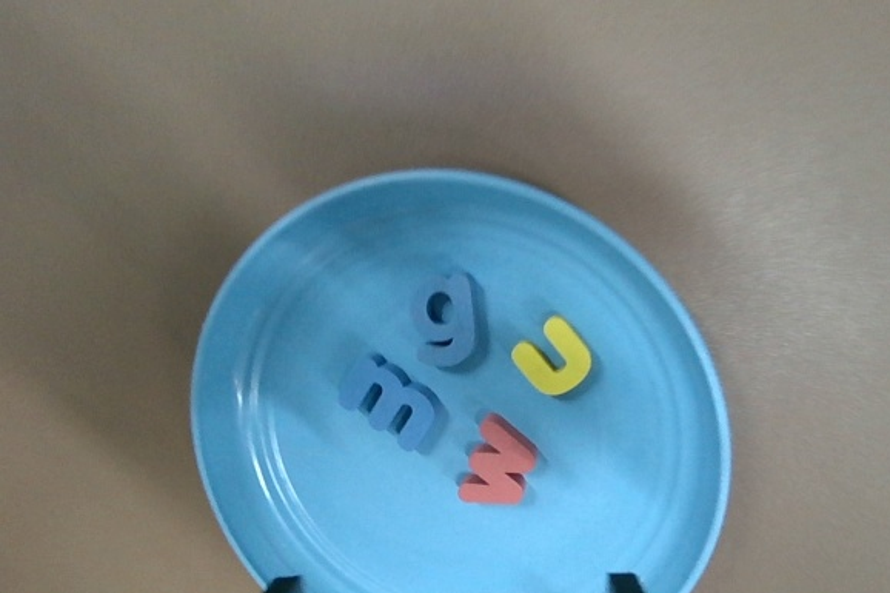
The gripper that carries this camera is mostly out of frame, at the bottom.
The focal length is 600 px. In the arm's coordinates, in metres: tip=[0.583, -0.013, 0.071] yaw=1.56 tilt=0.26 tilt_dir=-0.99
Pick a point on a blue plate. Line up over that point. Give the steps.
Blue plate: at (442, 592)
Going straight down, the gripper lands at: (502, 486)
Error right in the picture: about -0.026 m
Error up in the picture: about -0.051 m
Picture right, in the arm's axes = (cos(yaw), sin(yaw)) = (cos(1.56), sin(1.56)) = (0.011, 1.000)
Picture up, in the arm's axes = (-sin(yaw), cos(yaw)) = (-1.000, 0.011)
Move = error right * picture right + error up * picture up = -0.026 * (0.011, 1.000) + (-0.051) * (-1.000, 0.011) = (0.051, -0.027) m
Target = tip + move = (0.583, -0.013) + (0.051, -0.027) = (0.634, -0.040) m
Distance to move = sqrt(0.051^2 + (-0.027)^2) = 0.058 m
Lined up before the move (within 0.02 m)? 0.058 >= 0.02, so no
